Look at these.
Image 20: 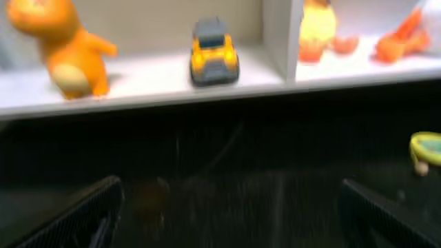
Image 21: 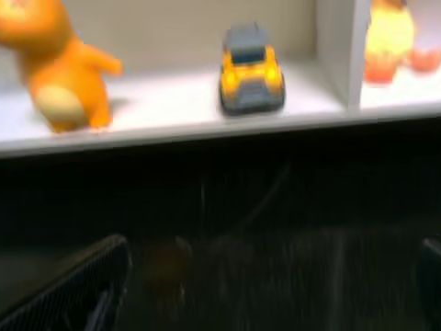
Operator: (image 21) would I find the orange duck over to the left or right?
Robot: left
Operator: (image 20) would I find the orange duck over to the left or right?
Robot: left
